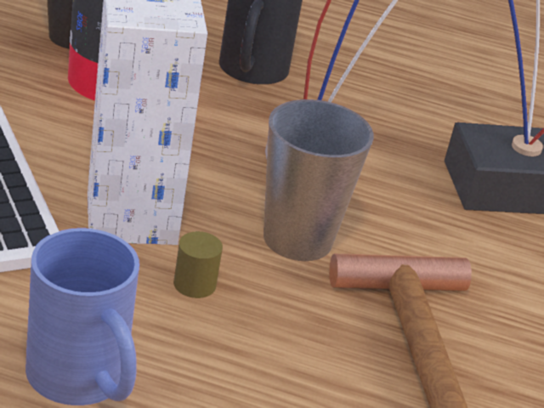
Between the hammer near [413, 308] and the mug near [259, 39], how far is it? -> 37.0 cm
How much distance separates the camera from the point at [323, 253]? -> 99.1 cm
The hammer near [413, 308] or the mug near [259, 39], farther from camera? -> The mug
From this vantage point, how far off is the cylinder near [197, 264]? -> 91.0 cm
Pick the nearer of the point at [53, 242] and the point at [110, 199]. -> The point at [53, 242]
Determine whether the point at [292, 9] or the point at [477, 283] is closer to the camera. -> The point at [477, 283]
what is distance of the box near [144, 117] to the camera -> 90.2 cm
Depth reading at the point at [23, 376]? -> 83.4 cm
